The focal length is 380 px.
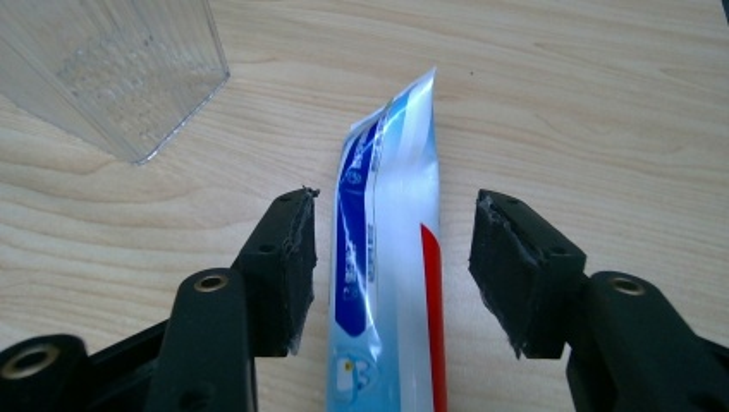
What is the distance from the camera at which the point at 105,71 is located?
0.15 m

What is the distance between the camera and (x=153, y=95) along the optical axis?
0.18 m

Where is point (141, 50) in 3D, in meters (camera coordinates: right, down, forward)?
(-0.098, -0.068, 0.163)

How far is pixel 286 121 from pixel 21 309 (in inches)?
5.75

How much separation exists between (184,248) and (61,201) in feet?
0.24

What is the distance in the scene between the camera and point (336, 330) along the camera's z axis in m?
0.12

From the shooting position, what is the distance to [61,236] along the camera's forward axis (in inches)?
6.87

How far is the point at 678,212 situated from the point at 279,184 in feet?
0.64

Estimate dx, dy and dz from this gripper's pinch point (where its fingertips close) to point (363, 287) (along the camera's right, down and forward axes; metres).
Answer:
(-0.009, 0.021, 0.014)

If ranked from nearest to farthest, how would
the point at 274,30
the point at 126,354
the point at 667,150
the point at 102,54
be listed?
the point at 126,354
the point at 102,54
the point at 667,150
the point at 274,30

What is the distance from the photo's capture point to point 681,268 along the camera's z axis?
16.6 centimetres

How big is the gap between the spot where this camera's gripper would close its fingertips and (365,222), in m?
0.03

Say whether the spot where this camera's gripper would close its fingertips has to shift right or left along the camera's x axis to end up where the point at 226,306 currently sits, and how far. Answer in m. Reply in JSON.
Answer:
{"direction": "left", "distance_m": 0.032}

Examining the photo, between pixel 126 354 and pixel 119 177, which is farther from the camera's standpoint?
pixel 119 177

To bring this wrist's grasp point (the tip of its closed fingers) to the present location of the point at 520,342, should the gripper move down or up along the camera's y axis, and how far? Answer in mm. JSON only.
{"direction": "down", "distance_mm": 22}

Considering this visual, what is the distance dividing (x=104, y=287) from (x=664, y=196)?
26.7 centimetres

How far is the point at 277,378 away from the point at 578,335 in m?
0.11

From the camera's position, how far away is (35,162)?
19.5 cm

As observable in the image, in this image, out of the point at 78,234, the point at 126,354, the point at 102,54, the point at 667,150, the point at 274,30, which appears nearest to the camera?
the point at 126,354

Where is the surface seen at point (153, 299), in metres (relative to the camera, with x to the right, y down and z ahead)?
(-0.090, 0.040, 0.160)

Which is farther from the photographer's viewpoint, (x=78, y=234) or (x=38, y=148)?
(x=38, y=148)

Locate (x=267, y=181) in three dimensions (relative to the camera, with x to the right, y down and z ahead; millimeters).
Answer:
(-49, -12, 188)

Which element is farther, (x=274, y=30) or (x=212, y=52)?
(x=274, y=30)

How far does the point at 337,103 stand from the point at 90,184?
135mm

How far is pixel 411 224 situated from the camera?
0.475 feet

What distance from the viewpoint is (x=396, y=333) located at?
0.392 feet

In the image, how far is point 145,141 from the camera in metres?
0.19
